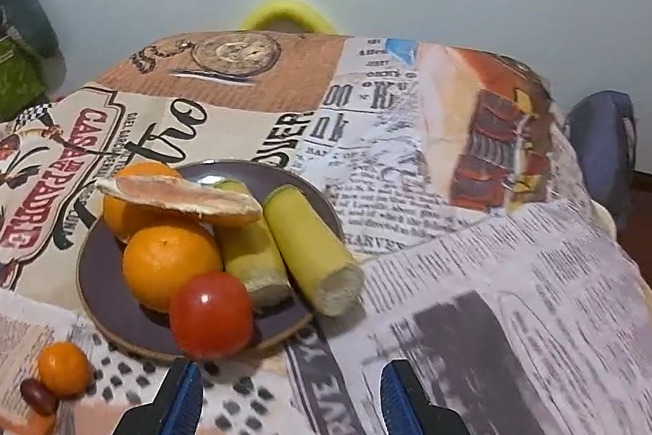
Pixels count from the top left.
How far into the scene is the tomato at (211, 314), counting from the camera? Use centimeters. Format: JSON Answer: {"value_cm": 22.5}
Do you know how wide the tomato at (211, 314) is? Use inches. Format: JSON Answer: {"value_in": 1.8}
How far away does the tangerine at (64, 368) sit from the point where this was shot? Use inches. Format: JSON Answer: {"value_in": 9.2}
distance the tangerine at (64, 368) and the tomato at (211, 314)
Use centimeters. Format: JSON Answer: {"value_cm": 10.1}
